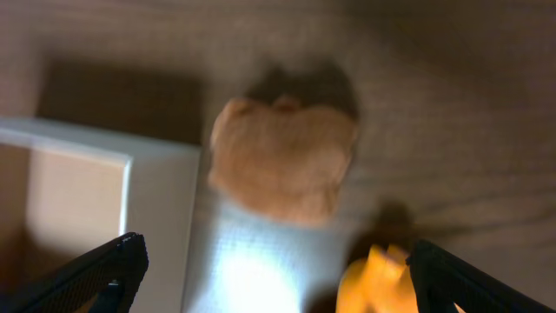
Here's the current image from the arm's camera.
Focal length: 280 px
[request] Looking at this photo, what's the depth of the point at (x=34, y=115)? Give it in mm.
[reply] 284
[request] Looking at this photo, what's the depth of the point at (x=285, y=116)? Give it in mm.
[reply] 199
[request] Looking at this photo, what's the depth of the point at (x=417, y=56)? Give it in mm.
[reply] 231
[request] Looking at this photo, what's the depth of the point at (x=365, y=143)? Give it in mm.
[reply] 243
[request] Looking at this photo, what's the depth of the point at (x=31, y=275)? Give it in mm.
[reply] 300
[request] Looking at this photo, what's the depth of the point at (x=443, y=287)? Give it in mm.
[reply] 79
